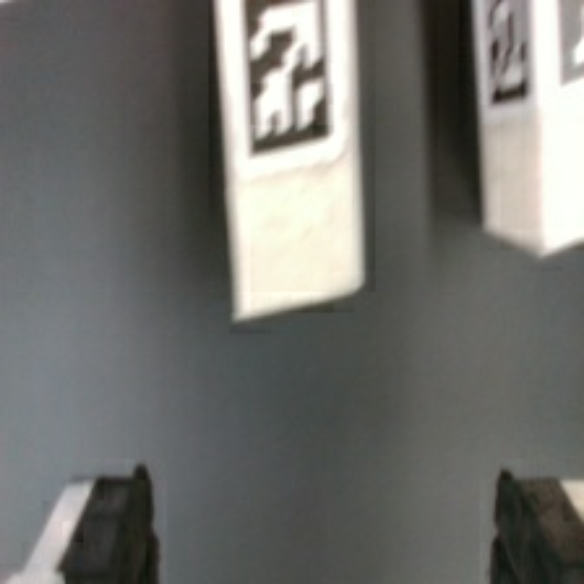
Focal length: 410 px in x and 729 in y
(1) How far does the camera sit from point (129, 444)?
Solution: 0.136 m
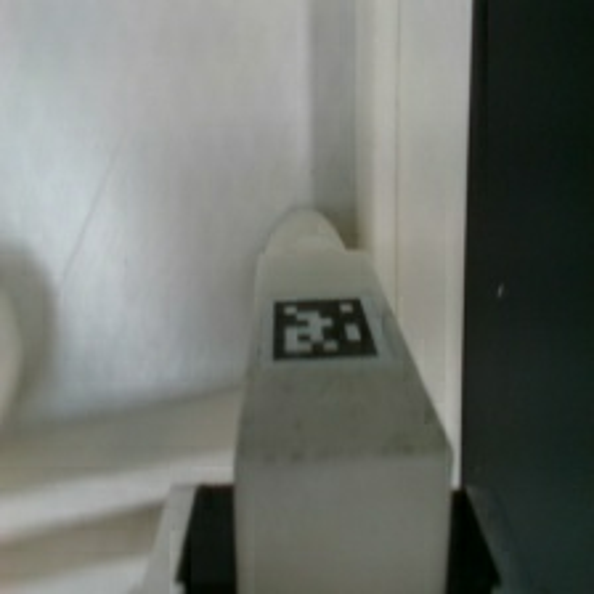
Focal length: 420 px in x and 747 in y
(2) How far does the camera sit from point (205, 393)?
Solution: 0.153 m
